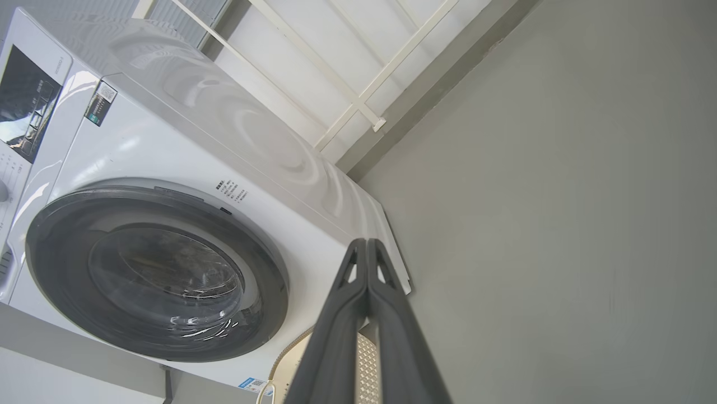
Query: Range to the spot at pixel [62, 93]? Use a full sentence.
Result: The spot at pixel [62, 93] lies at roughly 351 millimeters from the camera.
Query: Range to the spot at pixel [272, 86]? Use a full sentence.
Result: The spot at pixel [272, 86] lies at roughly 1039 millimeters from the camera.
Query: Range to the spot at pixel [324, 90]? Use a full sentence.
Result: The spot at pixel [324, 90] lies at roughly 1063 millimeters from the camera.
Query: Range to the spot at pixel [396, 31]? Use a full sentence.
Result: The spot at pixel [396, 31] lies at roughly 1006 millimeters from the camera.
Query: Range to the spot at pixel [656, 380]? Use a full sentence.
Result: The spot at pixel [656, 380] lies at roughly 294 millimeters from the camera.
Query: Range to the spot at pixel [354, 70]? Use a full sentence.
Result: The spot at pixel [354, 70] lies at roughly 1057 millimeters from the camera.
